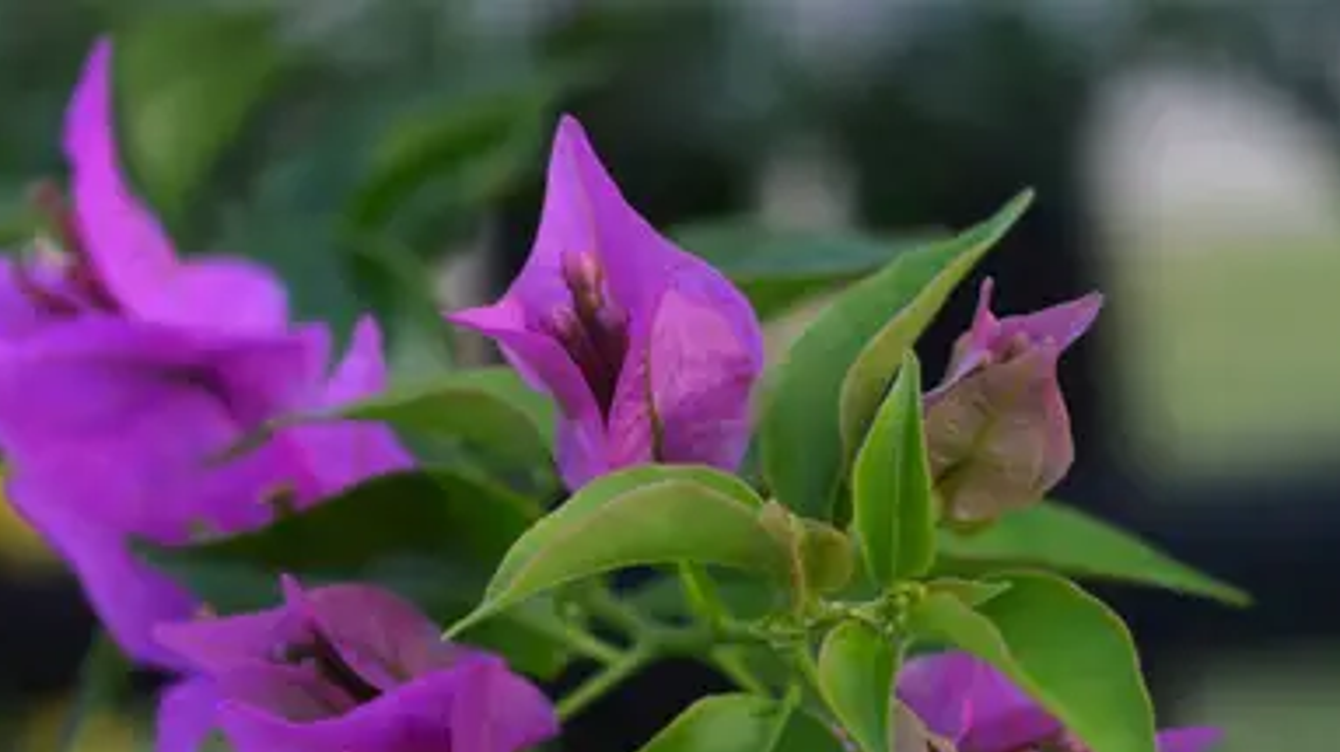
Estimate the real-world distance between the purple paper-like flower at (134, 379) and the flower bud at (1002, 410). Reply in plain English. Just about 8.7 cm.
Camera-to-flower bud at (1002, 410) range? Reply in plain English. Roughly 34.1 cm from the viewpoint.
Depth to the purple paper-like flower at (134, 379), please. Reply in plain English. 38.9 cm or so.
